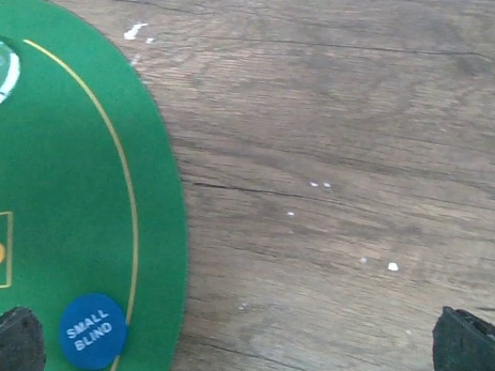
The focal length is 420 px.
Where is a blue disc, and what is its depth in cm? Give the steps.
Location: (92, 328)
Endpoints: (93, 294), (93, 369)
Size in the image = 369 - 294 = 75 px
Physical size ≈ 4.8 cm
Depth = focal length × physical size / size in the image = 420 × 4.8 / 75 = 26.9 cm
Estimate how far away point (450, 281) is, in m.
0.247
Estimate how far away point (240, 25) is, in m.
0.312
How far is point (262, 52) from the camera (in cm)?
30.3
